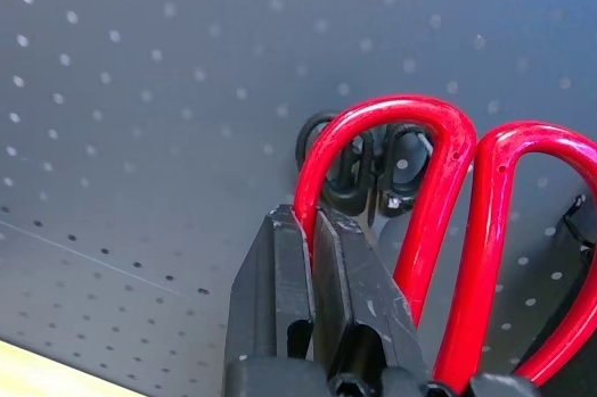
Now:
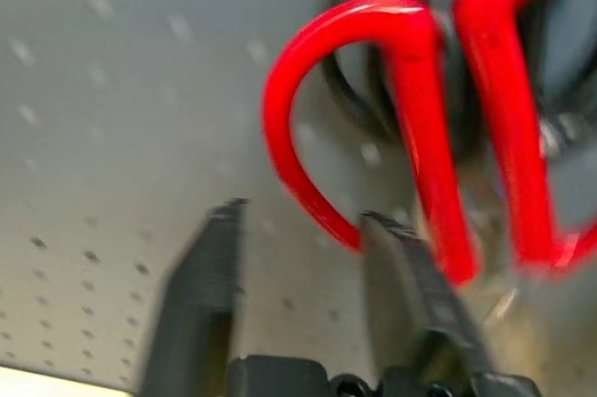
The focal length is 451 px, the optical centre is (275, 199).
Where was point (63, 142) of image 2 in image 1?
[143, 185]
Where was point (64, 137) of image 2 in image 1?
[144, 182]
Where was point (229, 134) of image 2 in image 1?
[245, 192]
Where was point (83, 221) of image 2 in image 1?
[140, 239]
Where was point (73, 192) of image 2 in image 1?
[139, 218]
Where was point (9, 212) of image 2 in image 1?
[92, 227]
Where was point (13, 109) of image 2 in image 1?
[119, 162]
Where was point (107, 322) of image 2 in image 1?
[133, 321]
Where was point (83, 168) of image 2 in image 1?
[150, 203]
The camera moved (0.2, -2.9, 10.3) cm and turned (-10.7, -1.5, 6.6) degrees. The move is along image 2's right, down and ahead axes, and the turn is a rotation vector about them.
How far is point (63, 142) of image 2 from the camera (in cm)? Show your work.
Same point in image 1: (143, 185)
Lens distortion: small
Without the rotation = (143, 185) rotated by (10.7, 1.5, -6.6) degrees = (148, 115)
Shift in x = 148 − 63 = 85 px
Pixels from centre = 148 − 275 = -127 px
Depth = (focal length × move right − pixels from centre × move ahead) / shift = (451 × 0.2 − (-127) × 10.3) / 85 = (90.2 − (-1308.1)) / 85 = 1398.3 / 85 = 16.5 cm
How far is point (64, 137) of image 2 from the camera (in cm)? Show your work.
Same point in image 1: (144, 182)
Lens distortion: small
Without the rotation = (144, 182) rotated by (10.7, 1.5, -6.6) degrees = (148, 112)
Shift in x = 148 − 64 = 84 px
Pixels from centre = 148 − 275 = -127 px
Depth = (focal length × move right − pixels from centre × move ahead) / shift = (451 × 0.2 − (-127) × 10.3) / 84 = (90.2 − (-1308.1)) / 84 = 1398.3 / 84 = 16.6 cm
